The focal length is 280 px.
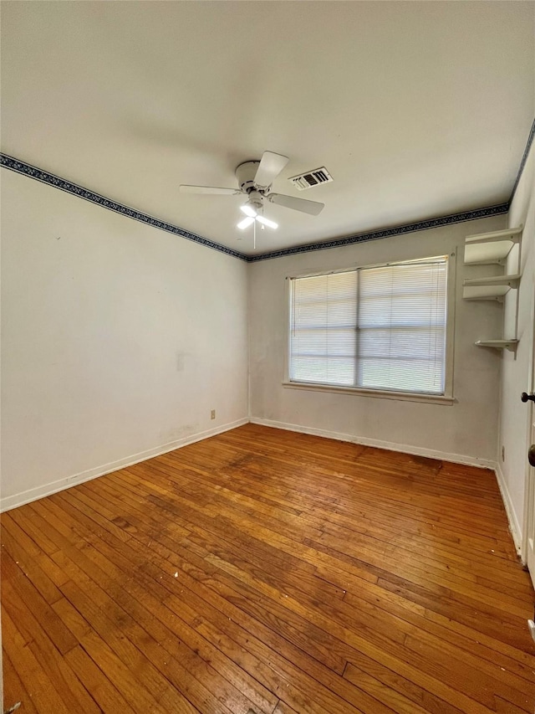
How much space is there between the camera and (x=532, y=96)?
5.05ft

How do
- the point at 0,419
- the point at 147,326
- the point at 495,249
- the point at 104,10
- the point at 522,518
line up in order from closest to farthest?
the point at 104,10 → the point at 522,518 → the point at 0,419 → the point at 495,249 → the point at 147,326

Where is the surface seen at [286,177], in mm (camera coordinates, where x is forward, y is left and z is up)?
(2328, -157, 1490)

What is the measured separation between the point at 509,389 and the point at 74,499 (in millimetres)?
3808

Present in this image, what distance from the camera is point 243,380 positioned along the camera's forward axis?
4.54 m

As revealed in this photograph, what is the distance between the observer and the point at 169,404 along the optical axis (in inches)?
134

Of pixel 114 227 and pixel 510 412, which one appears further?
pixel 114 227

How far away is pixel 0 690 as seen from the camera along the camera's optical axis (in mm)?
797

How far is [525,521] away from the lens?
1.65m

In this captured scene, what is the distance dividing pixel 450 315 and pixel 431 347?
39cm

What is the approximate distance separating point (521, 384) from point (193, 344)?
3263mm

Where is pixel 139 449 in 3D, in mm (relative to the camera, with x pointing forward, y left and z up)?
(3104, 1425, -1030)

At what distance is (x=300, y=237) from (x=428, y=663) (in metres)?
3.82

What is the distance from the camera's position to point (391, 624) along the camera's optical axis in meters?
1.32

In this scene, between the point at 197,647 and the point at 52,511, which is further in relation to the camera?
the point at 52,511

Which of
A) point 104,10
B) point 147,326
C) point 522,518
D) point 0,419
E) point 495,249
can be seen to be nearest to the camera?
point 104,10

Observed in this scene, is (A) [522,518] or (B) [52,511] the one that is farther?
(B) [52,511]

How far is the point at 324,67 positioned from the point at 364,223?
6.66 feet

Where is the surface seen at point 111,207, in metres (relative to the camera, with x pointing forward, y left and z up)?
(2.77, 1.55, 1.48)

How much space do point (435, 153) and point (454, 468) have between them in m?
2.88

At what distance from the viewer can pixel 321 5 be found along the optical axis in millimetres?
1146

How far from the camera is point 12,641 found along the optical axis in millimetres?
1245

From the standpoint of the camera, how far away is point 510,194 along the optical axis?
8.50 ft
